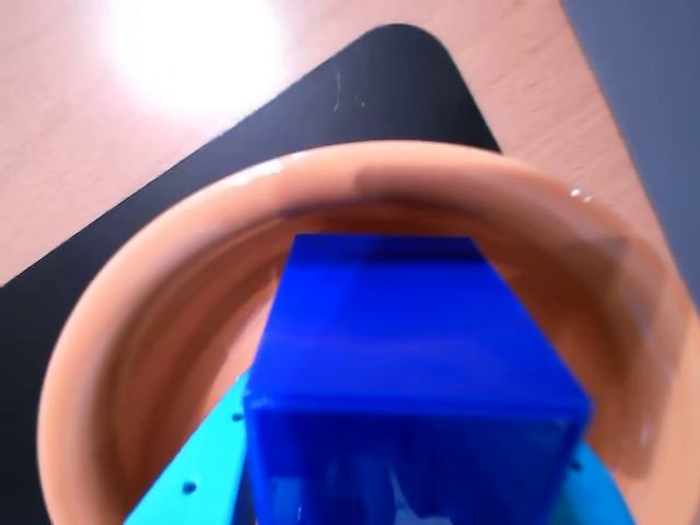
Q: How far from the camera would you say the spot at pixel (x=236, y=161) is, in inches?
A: Maybe 2.3 inches.
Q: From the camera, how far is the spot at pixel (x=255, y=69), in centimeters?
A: I'd say 5.8 centimeters.
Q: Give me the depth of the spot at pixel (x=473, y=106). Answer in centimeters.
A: 5.5 centimeters, roughly.
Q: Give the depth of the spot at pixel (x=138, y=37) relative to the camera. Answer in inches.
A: It's roughly 2.3 inches from the lens.
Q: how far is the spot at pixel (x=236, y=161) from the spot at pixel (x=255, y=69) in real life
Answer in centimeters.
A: That's roughly 1.4 centimeters.
